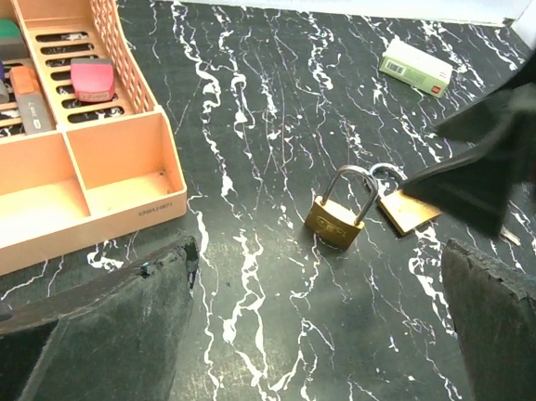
(1) Looking at this frame, how far are the fingertips from the brass padlock at pixel (334, 222) in centimeters?
Solution: 27.3 centimeters, roughly.
